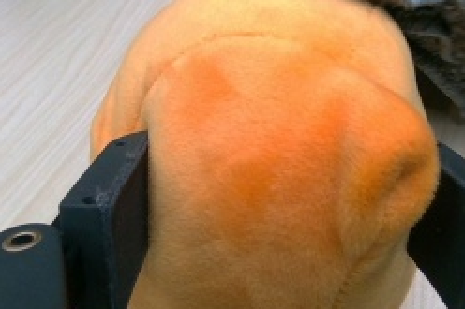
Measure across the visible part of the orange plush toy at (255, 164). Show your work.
True size ≈ 5.5 cm
Edge pixels: (150, 164), (439, 164)
Apparent size = 439 - 150 = 289 px
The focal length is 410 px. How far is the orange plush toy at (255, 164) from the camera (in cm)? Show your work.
Distance = focal length × true size / apparent size = 410 × 5.5 / 289 = 7.8 cm
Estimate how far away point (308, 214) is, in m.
0.073
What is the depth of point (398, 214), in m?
0.071
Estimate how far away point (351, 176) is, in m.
0.071
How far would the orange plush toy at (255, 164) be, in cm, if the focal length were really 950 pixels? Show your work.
Distance = focal length × true size / apparent size = 950 × 5.5 / 289 = 18.1 cm
